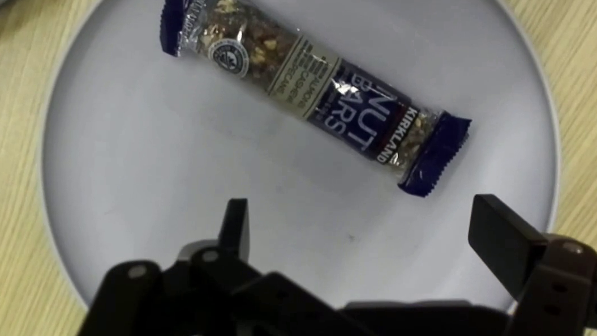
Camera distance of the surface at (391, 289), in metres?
The depth is 0.236 m.
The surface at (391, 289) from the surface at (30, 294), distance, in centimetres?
About 21.1 cm apart.
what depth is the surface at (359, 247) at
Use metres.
0.231 m, roughly.
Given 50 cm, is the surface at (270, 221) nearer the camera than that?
Yes.
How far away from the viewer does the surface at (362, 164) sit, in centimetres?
It's about 22.3 cm away.
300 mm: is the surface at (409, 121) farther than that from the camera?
No.
